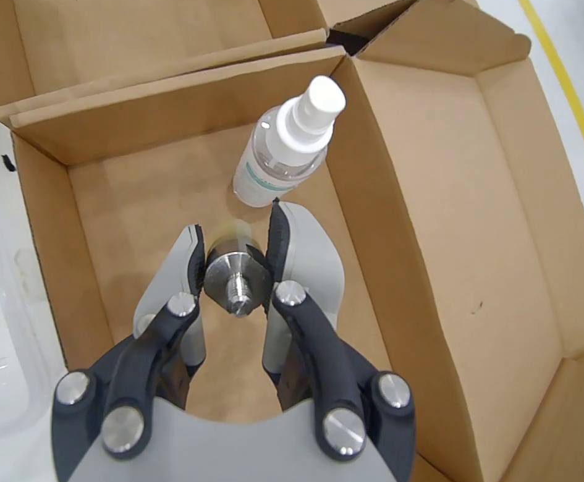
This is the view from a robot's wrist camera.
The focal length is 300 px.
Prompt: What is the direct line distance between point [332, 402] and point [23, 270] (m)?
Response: 0.145 metres or so.

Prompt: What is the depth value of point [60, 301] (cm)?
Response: About 14.0 centimetres.

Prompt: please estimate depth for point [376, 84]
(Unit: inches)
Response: I'd estimate 8.0 inches.

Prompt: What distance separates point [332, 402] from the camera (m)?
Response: Its depth is about 0.065 metres.

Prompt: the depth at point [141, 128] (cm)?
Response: Around 18.7 centimetres.

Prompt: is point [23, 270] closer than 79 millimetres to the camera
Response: nope

